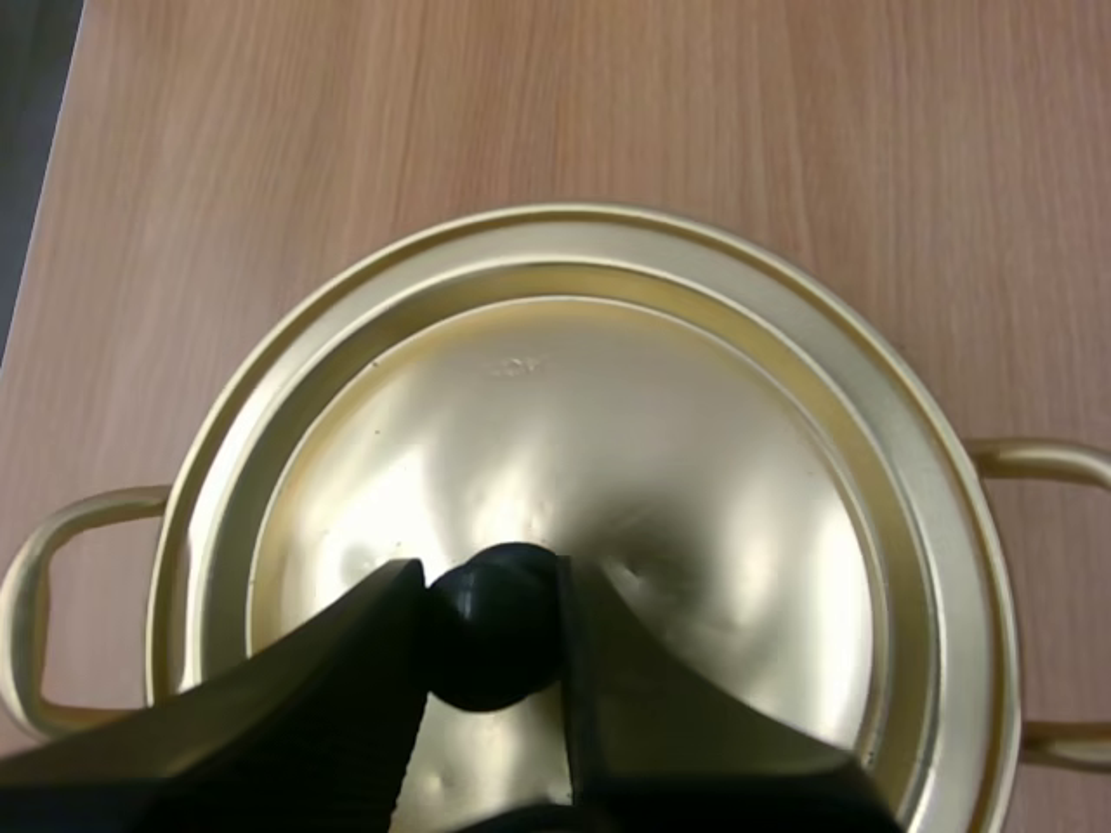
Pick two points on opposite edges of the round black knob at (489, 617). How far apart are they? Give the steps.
Physical size ≈ 2.7 cm
Edge pixels: (484, 549), (498, 709)
Size in the image = √((498 − 484)² + (709 − 549)²) = 161 px
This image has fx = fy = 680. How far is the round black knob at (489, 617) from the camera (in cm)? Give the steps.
Depth = focal length × physical size ÷ size in the image = 680 × 2.7 ÷ 161 = 11.4 cm
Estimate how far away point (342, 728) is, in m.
0.083
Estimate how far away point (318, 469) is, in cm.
15.0
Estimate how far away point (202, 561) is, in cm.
14.5
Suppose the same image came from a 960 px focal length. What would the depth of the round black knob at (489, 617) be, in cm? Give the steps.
Depth = focal length × physical size ÷ size in the image = 960 × 2.7 ÷ 161 = 16.1 cm
